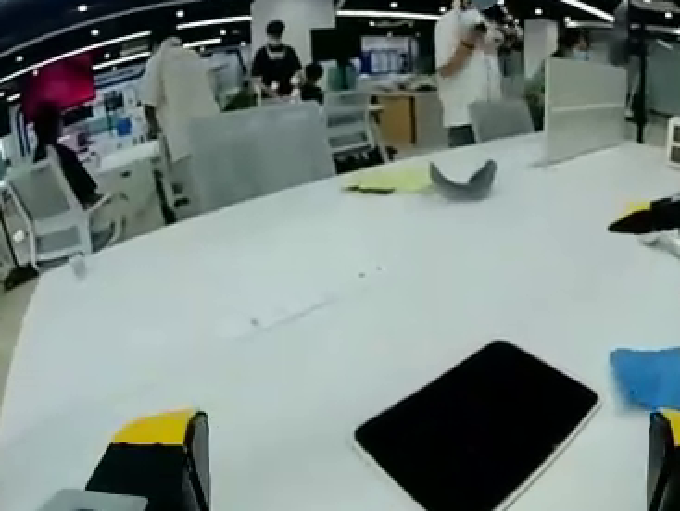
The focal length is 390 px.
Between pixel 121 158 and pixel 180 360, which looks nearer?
pixel 180 360

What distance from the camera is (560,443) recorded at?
0.306m

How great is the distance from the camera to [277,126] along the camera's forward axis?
120.0 cm

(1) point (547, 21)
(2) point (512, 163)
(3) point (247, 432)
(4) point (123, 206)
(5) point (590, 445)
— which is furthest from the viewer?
(1) point (547, 21)

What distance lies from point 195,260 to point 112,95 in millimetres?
6454

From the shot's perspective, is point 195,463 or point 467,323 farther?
point 467,323

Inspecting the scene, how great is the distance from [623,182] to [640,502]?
1.046 m

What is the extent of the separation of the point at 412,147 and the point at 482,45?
304.1 centimetres

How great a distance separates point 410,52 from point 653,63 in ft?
12.894

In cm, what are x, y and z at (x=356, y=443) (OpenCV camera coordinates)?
(1.0, 18.7, 36.1)

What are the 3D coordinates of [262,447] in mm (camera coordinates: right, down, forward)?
(-90, 199, 375)

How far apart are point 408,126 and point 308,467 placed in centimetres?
459.4

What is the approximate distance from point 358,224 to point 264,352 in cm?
42.5

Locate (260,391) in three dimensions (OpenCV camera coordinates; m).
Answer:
(-0.101, 0.163, 0.452)

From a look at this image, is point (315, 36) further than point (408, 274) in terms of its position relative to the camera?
Yes

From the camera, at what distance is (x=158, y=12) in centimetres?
503.9

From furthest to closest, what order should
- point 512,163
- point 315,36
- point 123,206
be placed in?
point 315,36 → point 123,206 → point 512,163

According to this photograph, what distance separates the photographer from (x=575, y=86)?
1090mm

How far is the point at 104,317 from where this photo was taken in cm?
64.3

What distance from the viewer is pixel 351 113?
3041mm

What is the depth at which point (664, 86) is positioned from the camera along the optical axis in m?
3.973

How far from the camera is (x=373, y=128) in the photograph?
3378 millimetres

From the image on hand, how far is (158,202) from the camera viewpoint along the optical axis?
256.2 centimetres
